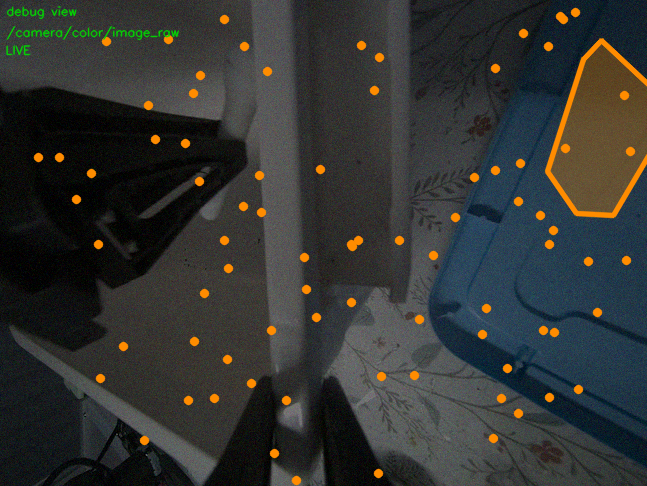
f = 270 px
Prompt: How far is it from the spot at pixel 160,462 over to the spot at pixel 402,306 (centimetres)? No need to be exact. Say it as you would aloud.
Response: fifty-one centimetres

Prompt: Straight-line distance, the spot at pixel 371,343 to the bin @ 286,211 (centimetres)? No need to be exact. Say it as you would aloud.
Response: twenty-one centimetres

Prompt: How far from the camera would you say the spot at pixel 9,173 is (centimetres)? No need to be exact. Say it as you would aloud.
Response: eight centimetres

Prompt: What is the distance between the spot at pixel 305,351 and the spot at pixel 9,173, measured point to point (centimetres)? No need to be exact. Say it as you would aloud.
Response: eleven centimetres

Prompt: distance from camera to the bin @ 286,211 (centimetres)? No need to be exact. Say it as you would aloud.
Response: seven centimetres

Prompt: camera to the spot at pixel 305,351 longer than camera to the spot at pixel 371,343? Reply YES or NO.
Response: NO

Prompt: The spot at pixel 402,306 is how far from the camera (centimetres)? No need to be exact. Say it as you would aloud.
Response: twenty-four centimetres

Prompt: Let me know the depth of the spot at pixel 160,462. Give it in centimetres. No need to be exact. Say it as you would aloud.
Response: forty-five centimetres

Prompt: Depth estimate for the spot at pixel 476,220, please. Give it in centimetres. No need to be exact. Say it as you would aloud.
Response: twenty centimetres

